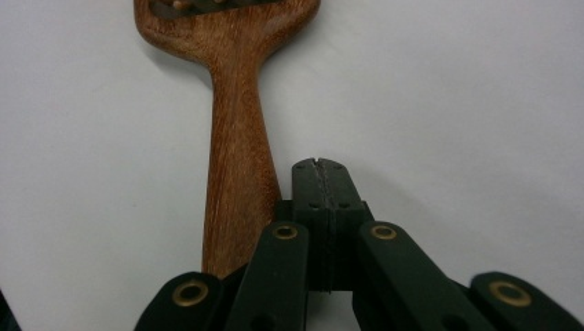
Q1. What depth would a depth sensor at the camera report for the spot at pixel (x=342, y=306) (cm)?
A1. Close to 9.2cm.

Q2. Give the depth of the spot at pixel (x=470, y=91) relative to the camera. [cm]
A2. Close to 12.1cm.

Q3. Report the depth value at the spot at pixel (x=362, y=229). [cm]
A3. I'd estimate 7.1cm.

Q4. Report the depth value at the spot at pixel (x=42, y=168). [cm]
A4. Somewhere near 12.5cm.

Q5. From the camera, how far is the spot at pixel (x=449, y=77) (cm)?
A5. 12.3cm.

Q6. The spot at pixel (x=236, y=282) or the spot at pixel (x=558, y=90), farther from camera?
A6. The spot at pixel (x=558, y=90) is further.

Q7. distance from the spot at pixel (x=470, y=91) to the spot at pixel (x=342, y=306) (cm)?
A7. Somewhere around 9.7cm.

